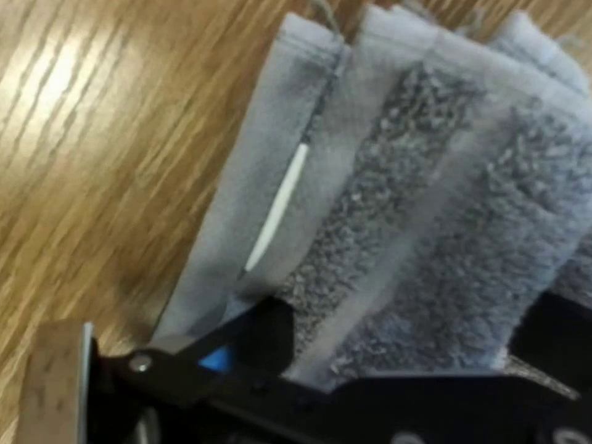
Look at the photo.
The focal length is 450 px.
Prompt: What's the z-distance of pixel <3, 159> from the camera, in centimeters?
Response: 11.5

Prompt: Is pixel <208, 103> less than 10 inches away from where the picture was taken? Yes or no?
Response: Yes.

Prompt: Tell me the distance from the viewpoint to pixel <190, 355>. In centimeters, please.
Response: 10.8

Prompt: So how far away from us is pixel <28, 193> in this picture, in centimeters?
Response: 11.9

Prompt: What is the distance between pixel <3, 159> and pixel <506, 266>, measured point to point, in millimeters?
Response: 135

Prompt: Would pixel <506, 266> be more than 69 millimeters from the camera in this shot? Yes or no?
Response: Yes.

